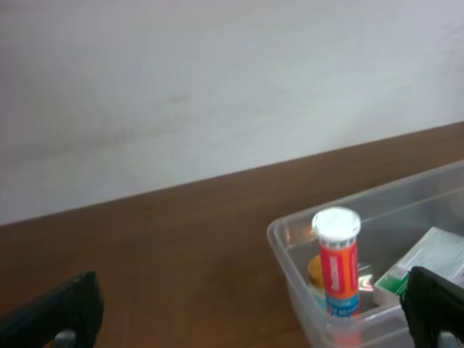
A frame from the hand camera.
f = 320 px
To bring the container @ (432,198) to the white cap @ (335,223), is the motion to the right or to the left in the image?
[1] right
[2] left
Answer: 2
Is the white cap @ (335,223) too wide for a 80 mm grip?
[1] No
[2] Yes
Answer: 1
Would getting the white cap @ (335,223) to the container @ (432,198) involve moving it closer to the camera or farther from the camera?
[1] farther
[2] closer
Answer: 1
